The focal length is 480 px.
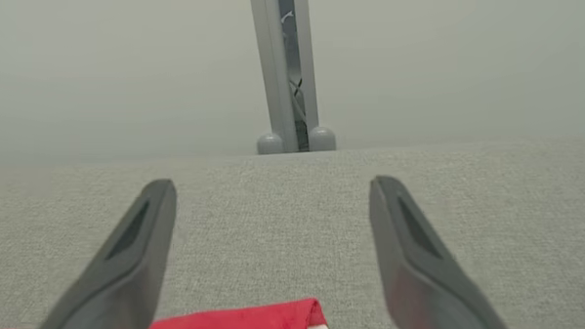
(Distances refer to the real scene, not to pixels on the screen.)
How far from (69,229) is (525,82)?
22.91 inches

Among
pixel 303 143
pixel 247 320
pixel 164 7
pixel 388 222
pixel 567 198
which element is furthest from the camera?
pixel 303 143

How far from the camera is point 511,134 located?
68.2 cm

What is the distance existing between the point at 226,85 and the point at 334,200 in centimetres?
38.4

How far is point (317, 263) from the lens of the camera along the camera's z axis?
0.277m

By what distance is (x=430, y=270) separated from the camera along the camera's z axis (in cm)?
8.2

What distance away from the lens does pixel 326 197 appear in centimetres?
33.9

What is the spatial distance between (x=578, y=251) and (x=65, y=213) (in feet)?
1.105

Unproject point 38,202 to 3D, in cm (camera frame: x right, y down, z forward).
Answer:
(-20.5, 3.1, 37.4)

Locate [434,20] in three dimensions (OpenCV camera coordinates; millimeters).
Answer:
(178, -182, 612)

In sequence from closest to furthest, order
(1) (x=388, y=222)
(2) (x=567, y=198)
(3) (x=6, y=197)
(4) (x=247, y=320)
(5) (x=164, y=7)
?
(1) (x=388, y=222)
(4) (x=247, y=320)
(2) (x=567, y=198)
(3) (x=6, y=197)
(5) (x=164, y=7)

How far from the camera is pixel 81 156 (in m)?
0.737

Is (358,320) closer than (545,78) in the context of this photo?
Yes

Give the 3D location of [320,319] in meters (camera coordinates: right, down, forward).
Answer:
(0.012, 0.072, 0.223)

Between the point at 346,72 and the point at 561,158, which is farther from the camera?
the point at 346,72

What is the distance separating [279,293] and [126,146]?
54.0cm

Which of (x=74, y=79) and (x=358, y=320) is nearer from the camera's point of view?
(x=358, y=320)

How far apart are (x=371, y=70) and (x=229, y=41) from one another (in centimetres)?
19.6

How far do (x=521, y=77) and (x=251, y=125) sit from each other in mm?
371

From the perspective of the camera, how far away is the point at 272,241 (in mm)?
296

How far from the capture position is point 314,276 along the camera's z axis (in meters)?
0.267

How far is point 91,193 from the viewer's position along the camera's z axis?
1.234ft

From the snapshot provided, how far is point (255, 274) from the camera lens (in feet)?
0.890
